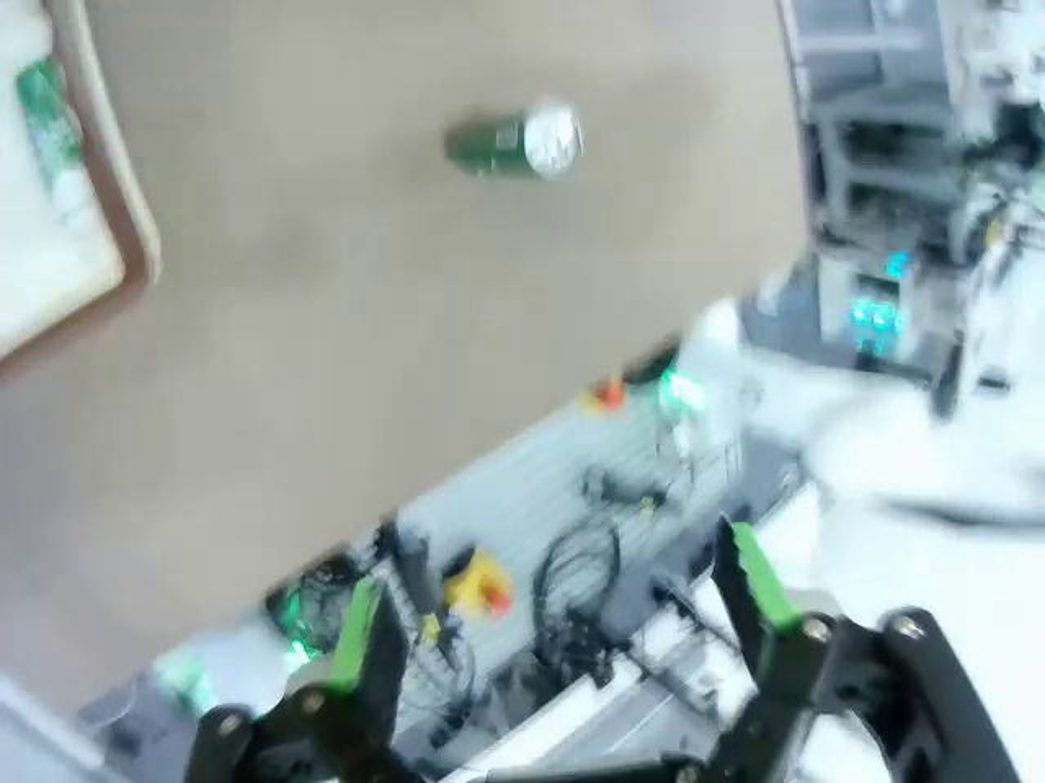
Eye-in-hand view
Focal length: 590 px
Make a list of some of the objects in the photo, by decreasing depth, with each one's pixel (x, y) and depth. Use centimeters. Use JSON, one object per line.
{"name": "gray metal rack", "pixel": [916, 170], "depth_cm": 183.8}
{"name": "black cable", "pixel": [595, 540], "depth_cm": 100.6}
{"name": "black cable", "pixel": [458, 690], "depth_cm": 93.9}
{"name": "green can", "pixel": [544, 141], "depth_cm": 39.4}

